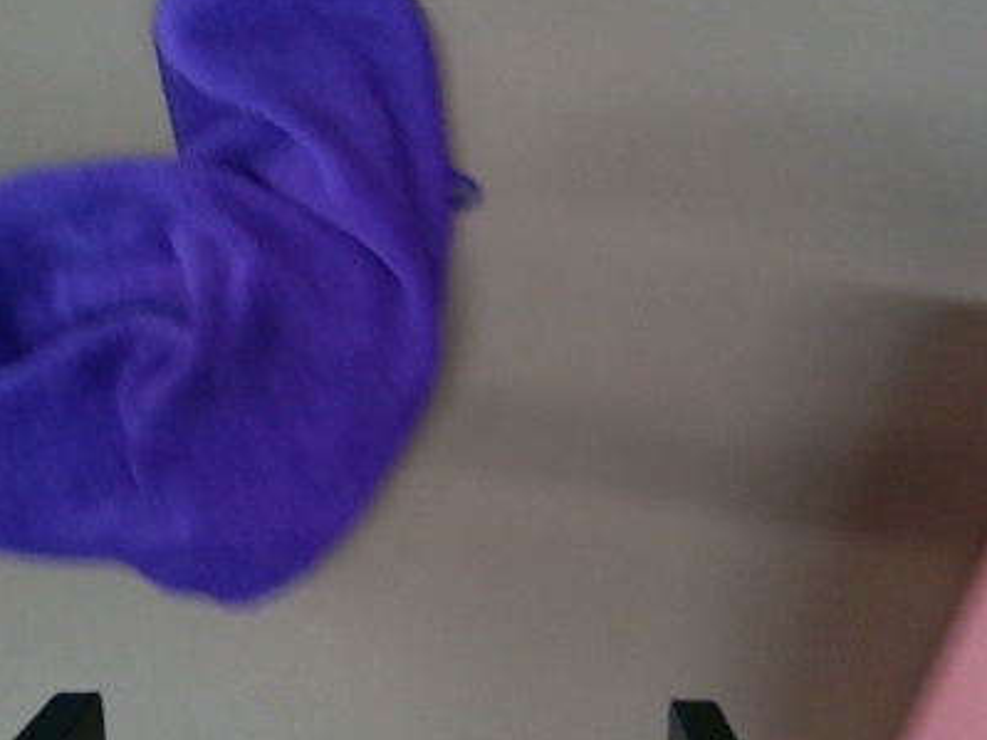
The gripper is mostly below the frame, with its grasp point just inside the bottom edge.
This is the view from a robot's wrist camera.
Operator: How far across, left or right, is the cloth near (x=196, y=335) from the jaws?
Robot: left: 7.0 cm
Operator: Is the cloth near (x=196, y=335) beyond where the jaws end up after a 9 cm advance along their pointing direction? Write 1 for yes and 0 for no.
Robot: 1
